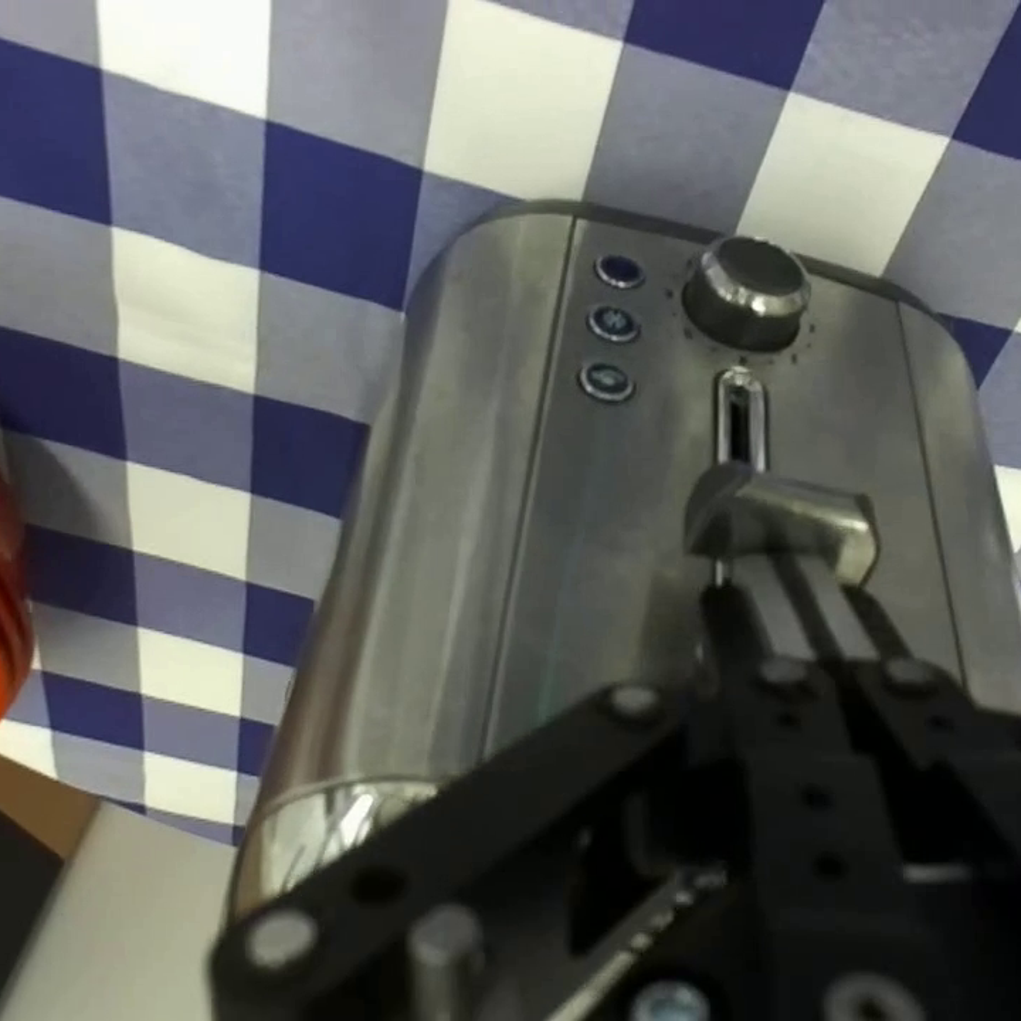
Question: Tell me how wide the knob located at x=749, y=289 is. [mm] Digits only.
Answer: 27

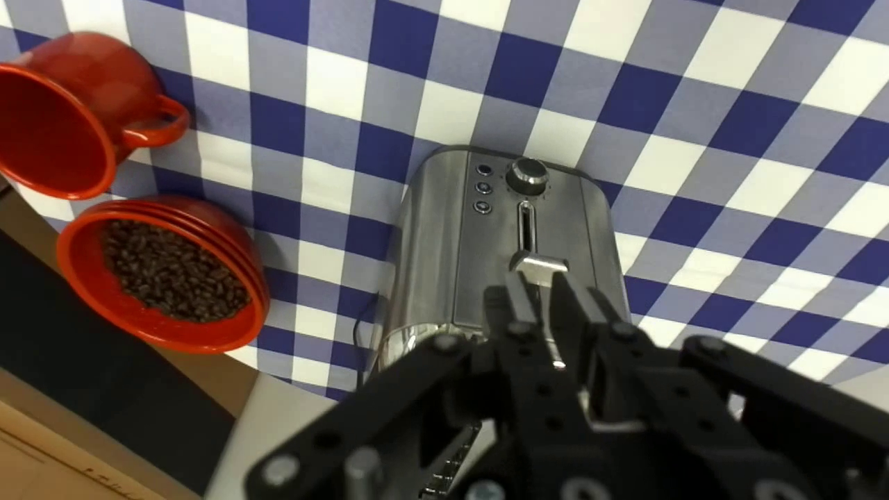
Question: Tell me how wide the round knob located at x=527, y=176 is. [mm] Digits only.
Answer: 27

